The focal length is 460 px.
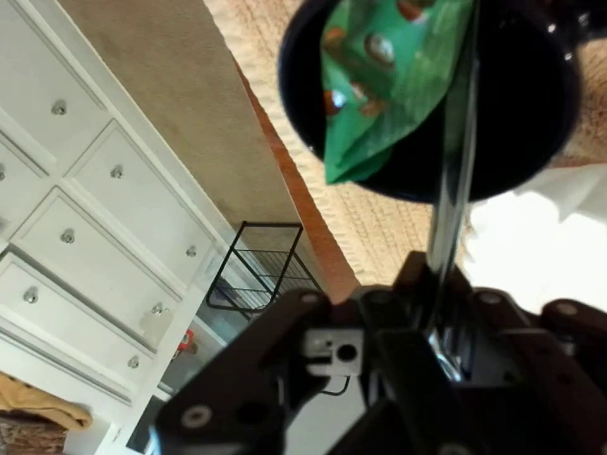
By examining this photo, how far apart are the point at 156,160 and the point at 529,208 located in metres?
1.632

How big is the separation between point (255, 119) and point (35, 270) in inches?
29.28

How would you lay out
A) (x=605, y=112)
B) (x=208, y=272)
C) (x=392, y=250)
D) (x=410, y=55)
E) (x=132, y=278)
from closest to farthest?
(x=410, y=55) → (x=605, y=112) → (x=392, y=250) → (x=132, y=278) → (x=208, y=272)

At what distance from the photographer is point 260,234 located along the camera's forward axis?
6.320 feet

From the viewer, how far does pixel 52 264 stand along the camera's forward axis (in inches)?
53.02

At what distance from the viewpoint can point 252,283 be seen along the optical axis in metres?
2.130

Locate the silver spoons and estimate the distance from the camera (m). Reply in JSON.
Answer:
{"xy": [454, 171], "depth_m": 0.139}

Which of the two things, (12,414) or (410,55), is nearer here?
(410,55)

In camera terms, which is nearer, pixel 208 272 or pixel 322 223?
pixel 322 223

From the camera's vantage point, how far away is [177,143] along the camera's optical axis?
169.7cm

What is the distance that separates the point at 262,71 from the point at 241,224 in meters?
1.750

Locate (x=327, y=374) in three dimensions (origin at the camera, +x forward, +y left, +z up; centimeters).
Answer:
(12.1, -0.6, -3.8)

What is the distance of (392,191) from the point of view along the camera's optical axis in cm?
15.9

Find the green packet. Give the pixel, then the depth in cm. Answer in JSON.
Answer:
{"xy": [394, 82], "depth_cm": 12.8}

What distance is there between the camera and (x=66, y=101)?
142.3 cm

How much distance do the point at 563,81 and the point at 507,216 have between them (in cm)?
9.2

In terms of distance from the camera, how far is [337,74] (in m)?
0.130

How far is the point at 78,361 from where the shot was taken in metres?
1.411

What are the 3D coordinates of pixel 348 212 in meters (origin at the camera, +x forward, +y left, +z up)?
(0.336, -0.033, 0.011)
